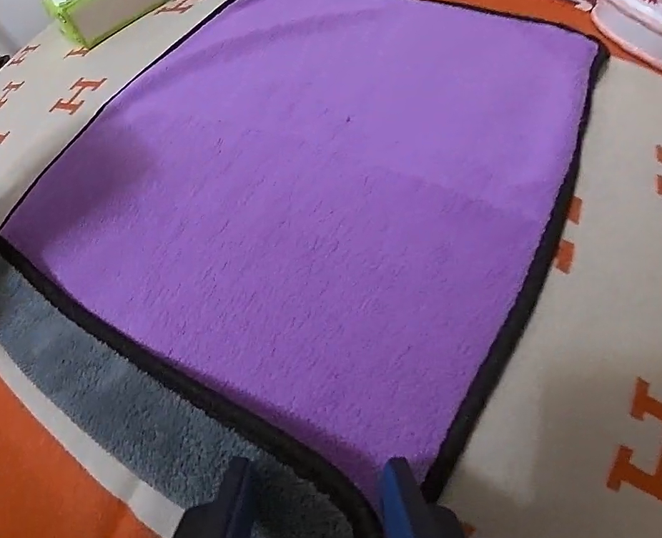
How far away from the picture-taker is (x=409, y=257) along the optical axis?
170 millimetres

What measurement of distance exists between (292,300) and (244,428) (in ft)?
0.180

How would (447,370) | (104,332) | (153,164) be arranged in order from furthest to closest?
(153,164) → (104,332) → (447,370)

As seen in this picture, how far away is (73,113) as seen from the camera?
0.290 meters

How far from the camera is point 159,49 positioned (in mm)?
313

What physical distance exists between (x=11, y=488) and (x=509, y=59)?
35.3 centimetres

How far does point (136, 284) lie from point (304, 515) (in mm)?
127

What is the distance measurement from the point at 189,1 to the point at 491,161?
355 mm

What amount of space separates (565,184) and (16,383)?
28.1cm

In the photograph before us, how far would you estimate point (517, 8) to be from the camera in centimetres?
28.3

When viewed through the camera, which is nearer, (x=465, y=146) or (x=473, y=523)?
(x=473, y=523)

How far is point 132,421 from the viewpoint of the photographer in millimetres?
142

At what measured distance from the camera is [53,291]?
0.186m

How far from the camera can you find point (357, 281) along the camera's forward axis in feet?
0.551

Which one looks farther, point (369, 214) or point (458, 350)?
point (369, 214)

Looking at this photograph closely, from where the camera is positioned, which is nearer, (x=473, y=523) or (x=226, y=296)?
(x=473, y=523)

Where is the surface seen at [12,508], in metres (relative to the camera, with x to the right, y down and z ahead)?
(-0.149, 0.102, 0.140)

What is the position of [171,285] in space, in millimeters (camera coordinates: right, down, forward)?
(-69, 6, 181)

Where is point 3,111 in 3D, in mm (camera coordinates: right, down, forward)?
(-331, -184, 342)

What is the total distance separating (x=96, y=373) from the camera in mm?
157

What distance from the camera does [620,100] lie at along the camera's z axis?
216mm

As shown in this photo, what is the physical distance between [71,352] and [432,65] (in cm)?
23.9

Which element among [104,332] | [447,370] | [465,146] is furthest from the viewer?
[465,146]
